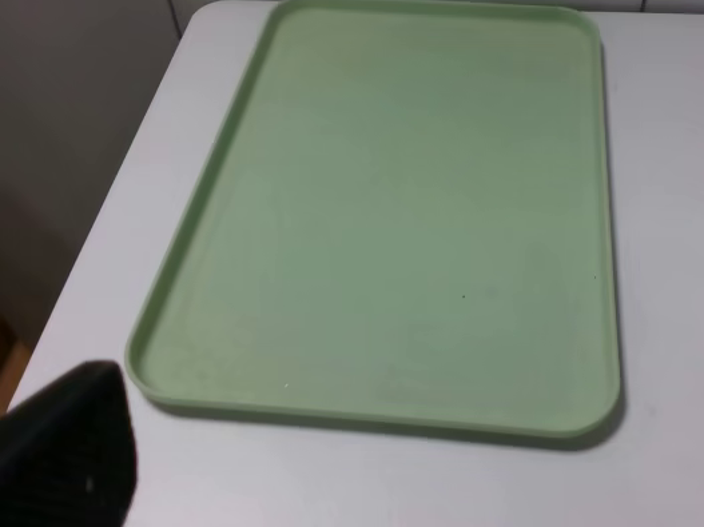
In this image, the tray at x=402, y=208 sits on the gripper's left.
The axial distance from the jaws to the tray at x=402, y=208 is 384 mm.
